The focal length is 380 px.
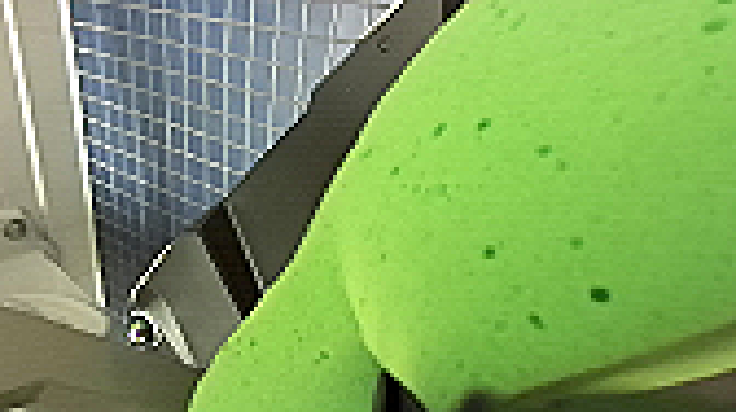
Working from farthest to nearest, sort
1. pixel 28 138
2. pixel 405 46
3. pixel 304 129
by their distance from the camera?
pixel 28 138 > pixel 304 129 > pixel 405 46

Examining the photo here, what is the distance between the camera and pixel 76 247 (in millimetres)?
1034

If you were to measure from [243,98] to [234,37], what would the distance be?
101mm

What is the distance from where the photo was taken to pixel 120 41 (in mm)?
783

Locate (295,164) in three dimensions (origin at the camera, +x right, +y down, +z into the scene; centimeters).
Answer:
(-6.0, -4.4, 37.2)

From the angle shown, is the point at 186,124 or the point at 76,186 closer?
the point at 186,124

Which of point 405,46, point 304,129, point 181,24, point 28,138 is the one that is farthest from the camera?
point 28,138

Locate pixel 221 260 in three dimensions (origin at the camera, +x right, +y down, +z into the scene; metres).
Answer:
(-0.148, 0.056, 0.416)

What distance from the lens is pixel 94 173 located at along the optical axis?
0.97 m

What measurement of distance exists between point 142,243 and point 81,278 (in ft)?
0.93

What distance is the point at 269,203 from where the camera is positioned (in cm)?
40.1

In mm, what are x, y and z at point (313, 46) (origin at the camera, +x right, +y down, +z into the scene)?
(-67, -249, 582)

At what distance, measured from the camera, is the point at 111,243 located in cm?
103.2

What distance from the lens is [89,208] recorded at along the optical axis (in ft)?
3.38

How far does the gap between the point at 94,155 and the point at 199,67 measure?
46.2cm

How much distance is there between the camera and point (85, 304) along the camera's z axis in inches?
29.93

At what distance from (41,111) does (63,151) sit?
0.337ft

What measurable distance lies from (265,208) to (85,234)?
914 mm

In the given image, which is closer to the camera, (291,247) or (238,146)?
(291,247)

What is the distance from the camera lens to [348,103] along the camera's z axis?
288 mm

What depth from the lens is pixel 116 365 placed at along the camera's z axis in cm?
14.9

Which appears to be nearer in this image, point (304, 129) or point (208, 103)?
point (304, 129)

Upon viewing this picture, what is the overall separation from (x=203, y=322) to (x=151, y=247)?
60.5 centimetres
